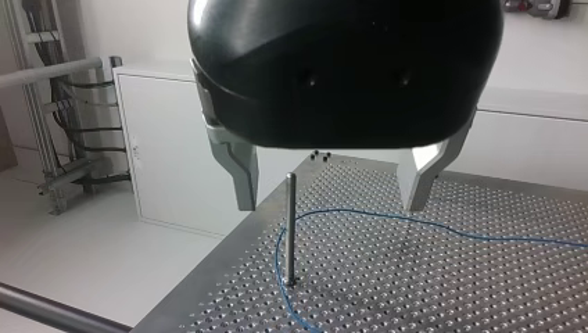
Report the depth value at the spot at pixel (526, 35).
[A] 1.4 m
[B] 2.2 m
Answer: [A]
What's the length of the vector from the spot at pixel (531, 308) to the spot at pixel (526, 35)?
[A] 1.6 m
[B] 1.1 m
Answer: [B]
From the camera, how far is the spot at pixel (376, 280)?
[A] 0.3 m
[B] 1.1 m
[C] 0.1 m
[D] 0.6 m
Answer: [D]
